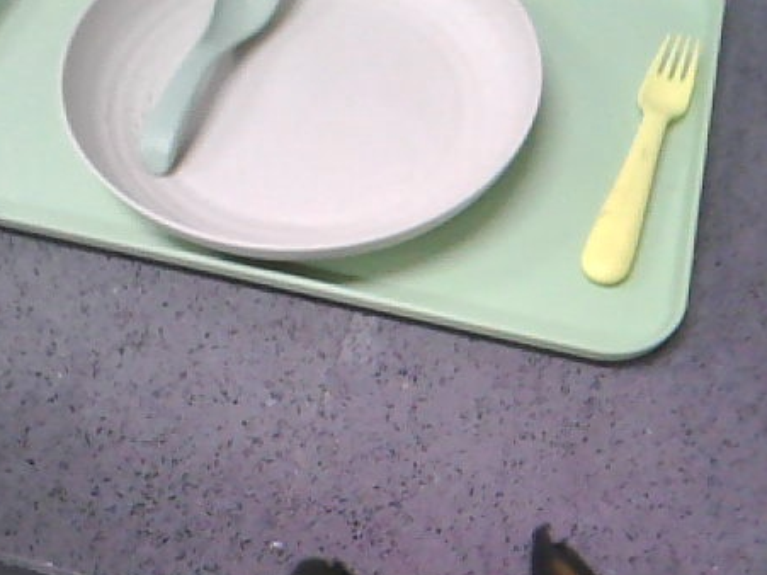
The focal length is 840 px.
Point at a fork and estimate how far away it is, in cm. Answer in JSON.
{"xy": [667, 87], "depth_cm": 43.5}
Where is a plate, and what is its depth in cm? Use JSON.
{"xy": [371, 116], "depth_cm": 42.2}
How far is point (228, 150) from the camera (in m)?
0.41
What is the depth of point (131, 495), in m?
0.33
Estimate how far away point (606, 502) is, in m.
0.33
